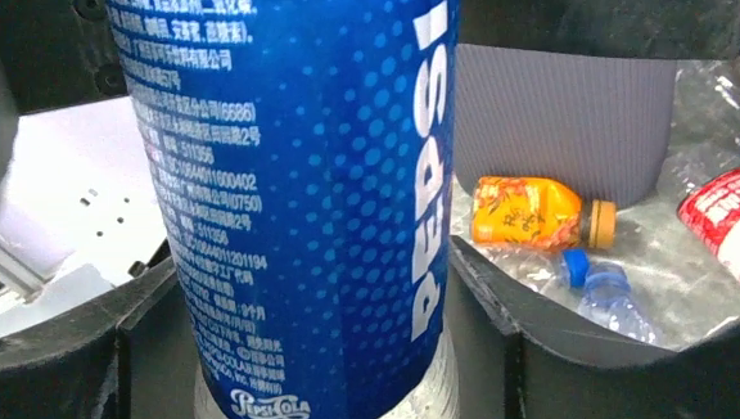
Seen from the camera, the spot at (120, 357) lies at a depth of 7.9 centimetres.
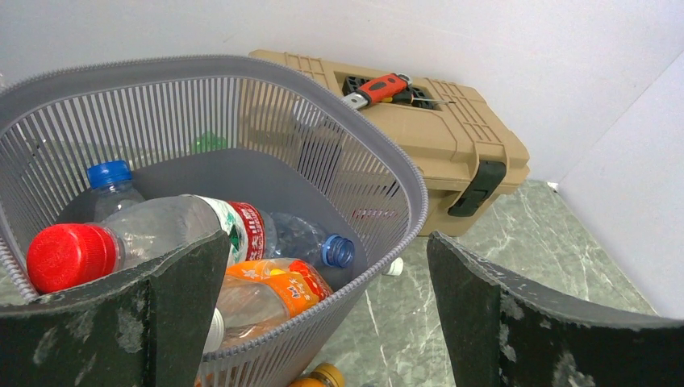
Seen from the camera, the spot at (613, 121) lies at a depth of 81.2 centimetres.
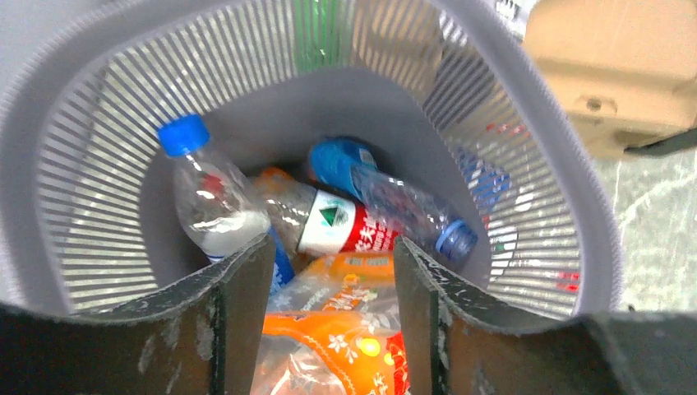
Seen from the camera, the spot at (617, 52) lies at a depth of 29.2 centimetres.
